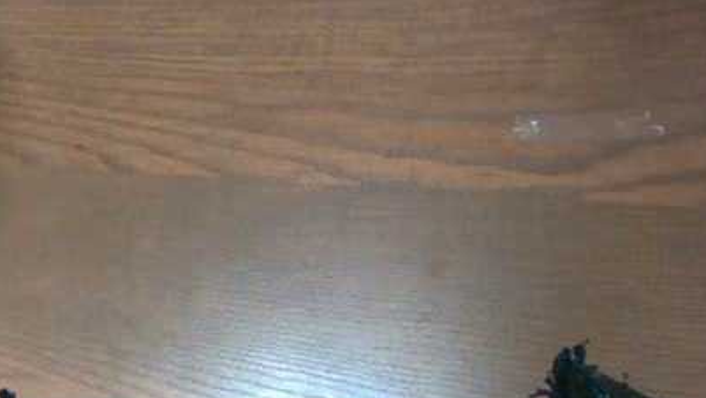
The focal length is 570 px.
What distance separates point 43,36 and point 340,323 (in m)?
0.340

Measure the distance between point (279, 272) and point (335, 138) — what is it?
0.103 meters

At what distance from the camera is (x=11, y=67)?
1.503ft

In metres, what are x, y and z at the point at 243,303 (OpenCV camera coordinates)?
(-0.081, 0.077, 0.412)

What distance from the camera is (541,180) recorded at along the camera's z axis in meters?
0.379

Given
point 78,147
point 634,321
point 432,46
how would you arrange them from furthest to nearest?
point 78,147 > point 432,46 > point 634,321

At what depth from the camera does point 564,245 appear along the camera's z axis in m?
0.375

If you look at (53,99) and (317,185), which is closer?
(317,185)

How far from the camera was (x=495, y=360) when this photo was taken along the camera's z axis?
1.244 ft

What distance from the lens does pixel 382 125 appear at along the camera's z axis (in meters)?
0.399

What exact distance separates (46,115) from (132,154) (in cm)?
9.1

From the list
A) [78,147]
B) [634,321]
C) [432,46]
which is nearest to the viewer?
[634,321]

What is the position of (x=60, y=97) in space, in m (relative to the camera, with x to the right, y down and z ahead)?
(-0.242, -0.084, 0.447)

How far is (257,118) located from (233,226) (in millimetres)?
81

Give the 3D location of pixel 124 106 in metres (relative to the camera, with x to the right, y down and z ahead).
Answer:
(-0.182, -0.074, 0.436)

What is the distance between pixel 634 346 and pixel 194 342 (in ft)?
0.961

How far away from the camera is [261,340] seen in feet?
1.340

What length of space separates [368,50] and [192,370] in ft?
0.877

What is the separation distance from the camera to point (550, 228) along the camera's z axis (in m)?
0.377

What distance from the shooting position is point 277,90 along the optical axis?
0.413 m

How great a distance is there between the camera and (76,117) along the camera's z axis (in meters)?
0.444

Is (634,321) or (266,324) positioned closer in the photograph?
(634,321)
